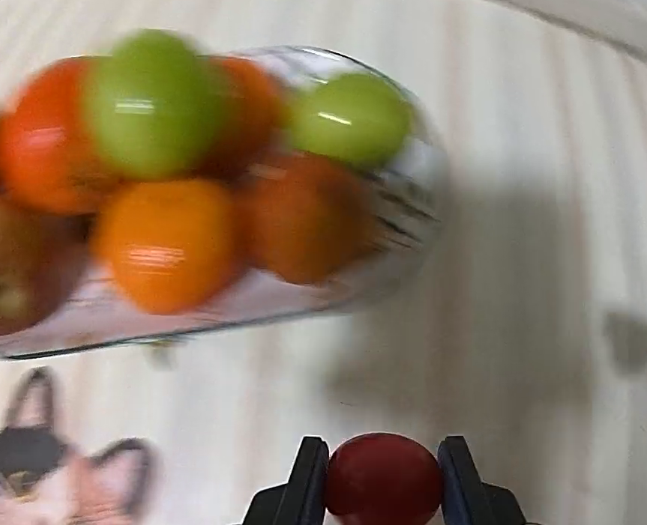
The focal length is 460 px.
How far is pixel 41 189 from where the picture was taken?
0.184m

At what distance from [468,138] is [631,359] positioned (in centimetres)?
16.6

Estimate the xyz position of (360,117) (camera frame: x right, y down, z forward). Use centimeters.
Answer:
(1.6, -6.7, 20.4)

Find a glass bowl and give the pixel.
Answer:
[414, 196]

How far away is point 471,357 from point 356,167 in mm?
109

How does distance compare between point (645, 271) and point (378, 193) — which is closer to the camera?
point (378, 193)

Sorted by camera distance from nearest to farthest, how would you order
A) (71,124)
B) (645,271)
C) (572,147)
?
(71,124) < (645,271) < (572,147)

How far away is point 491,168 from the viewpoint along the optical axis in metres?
0.259

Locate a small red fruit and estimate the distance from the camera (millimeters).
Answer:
(382, 486), 95 millimeters

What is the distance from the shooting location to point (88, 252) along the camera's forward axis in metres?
0.223

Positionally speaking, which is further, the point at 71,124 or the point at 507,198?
the point at 507,198

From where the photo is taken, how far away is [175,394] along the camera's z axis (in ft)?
0.676

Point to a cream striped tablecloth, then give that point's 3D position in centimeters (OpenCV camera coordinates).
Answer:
[527,159], at (12.5, -6.8, 26.4)

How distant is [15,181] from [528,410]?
0.277 metres

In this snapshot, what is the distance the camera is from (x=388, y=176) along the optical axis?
22.5 centimetres

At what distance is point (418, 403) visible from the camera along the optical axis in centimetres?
20.9

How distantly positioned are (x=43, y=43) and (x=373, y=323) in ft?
1.113

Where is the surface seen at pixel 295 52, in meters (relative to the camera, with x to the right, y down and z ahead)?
(-0.019, -0.122, 0.248)

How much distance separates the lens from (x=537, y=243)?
0.796ft

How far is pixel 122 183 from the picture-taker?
0.184 meters
